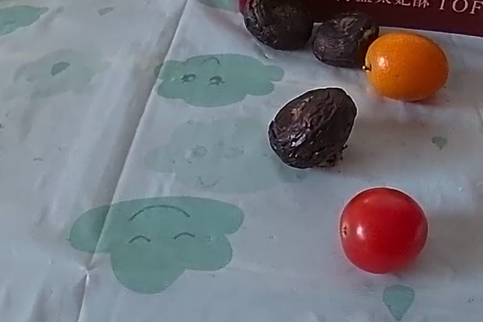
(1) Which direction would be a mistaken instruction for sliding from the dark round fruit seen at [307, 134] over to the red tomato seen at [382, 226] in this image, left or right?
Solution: left
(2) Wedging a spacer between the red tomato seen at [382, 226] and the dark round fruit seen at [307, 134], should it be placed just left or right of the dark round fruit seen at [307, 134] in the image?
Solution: right
